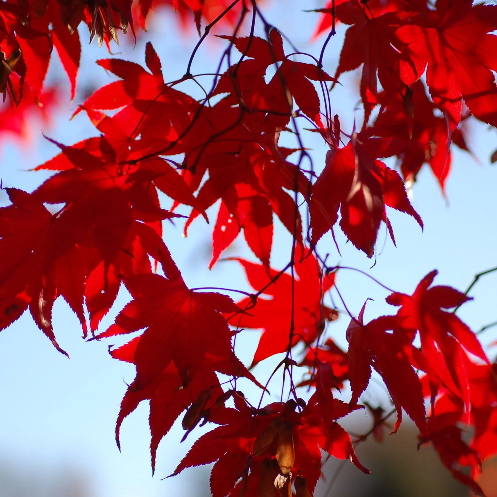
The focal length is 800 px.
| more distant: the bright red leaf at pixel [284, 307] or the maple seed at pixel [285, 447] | the bright red leaf |
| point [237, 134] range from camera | 0.306 m |
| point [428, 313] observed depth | 0.307 m |
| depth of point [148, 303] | 0.287 m |
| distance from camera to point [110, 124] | 0.295 m |
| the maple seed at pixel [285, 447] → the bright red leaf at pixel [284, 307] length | 0.084 m |
